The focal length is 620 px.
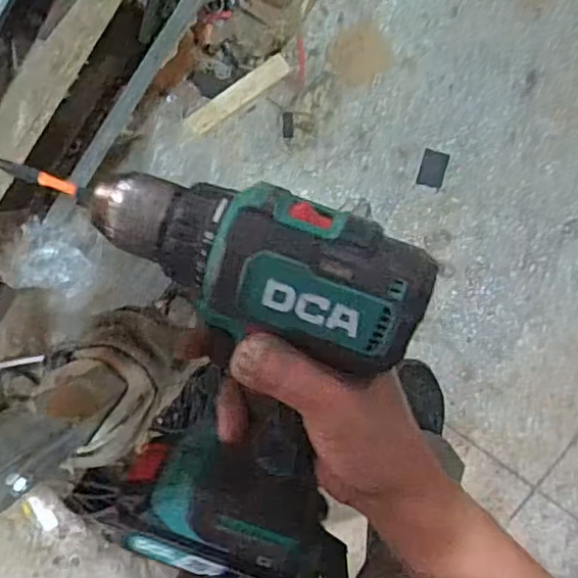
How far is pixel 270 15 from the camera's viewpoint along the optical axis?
3.468ft

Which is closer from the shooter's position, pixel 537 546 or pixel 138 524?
pixel 138 524

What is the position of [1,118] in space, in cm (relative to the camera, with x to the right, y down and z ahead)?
(-18.6, -11.0, 39.9)

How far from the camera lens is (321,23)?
3.981 feet

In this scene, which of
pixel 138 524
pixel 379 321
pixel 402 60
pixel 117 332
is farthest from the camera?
pixel 402 60

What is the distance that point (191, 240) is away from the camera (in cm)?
27.1

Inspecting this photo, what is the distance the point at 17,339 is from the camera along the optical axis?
119.7 cm

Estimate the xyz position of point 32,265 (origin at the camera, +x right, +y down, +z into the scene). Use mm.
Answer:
(-293, -27, 706)

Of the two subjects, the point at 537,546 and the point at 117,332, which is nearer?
the point at 117,332

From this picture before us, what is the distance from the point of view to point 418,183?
1228 millimetres

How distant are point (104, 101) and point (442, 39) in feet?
2.44

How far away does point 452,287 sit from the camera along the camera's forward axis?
121.4cm

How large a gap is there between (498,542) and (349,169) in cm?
99.1

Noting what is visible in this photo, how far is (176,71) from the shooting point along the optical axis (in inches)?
46.52

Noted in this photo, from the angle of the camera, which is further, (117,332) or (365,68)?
(365,68)

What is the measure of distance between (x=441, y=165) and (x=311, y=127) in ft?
0.88

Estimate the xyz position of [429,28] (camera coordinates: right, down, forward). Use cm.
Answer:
(27.2, -50.5, 119.7)

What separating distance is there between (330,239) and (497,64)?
108.6cm

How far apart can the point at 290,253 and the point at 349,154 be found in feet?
3.29

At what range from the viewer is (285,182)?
1.22 m

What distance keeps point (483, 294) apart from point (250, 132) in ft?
1.83

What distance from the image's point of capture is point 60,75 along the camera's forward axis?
40.0cm

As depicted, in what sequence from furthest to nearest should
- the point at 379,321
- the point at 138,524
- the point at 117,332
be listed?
the point at 117,332, the point at 138,524, the point at 379,321
